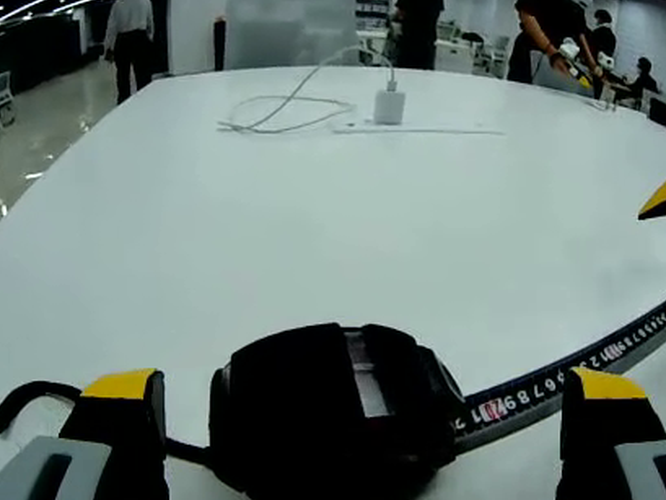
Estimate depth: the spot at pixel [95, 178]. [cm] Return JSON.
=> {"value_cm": 35.0}
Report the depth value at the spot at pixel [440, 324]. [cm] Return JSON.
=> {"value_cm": 20.6}
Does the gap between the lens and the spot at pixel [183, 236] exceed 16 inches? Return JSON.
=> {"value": false}
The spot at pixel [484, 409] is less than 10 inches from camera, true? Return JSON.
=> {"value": true}
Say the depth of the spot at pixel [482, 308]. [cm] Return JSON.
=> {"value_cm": 21.4}
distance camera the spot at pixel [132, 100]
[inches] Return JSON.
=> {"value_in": 25.9}
